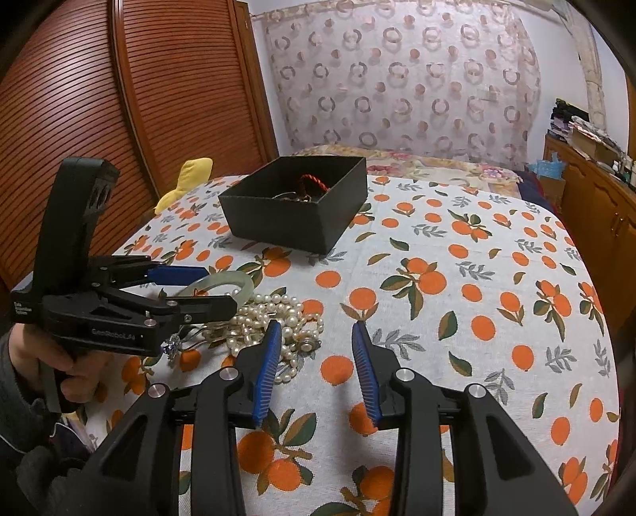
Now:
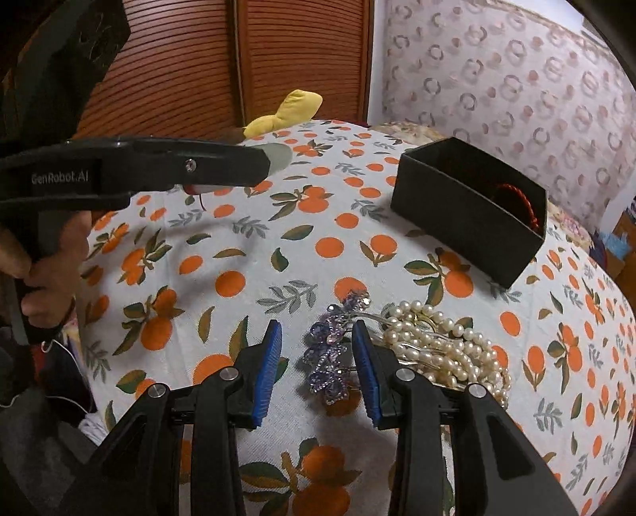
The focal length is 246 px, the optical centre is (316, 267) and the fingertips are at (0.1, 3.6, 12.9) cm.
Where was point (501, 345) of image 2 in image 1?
[316, 298]
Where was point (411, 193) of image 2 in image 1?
[236, 220]
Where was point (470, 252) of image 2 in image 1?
[286, 241]
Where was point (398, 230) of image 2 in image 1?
[236, 248]
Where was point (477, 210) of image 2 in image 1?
[276, 208]
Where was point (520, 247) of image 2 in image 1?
[308, 219]
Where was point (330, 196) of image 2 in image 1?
[196, 243]
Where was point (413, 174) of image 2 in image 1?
[229, 206]
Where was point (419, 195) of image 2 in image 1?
[240, 218]
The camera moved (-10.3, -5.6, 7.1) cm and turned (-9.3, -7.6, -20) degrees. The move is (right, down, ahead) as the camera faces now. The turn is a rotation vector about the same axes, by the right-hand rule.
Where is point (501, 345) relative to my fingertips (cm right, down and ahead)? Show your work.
Same point in image 1: (316, 298)
Lens distortion: too large to triangulate
Depth ≈ 12.5 cm
Right of the camera ≈ 12.6 cm
Down from the camera ≈ 5.3 cm
Offset = (right, down, depth) - fingertips = (12.6, 5.3, 12.5) - (0.1, 3.6, 12.9) = (12.5, 1.7, -0.4) cm
Between the fingers? no
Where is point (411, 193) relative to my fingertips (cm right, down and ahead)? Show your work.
Same point in image 1: (236, 220)
Lens distortion: too large to triangulate
Depth ≈ 18.4 cm
Right of the camera ≈ 7.8 cm
Down from the camera ≈ -6.1 cm
Offset = (right, down, depth) - fingertips = (7.8, -6.1, 18.4) - (0.1, 3.6, 12.9) = (7.7, -9.7, 5.5) cm
Between the fingers? no
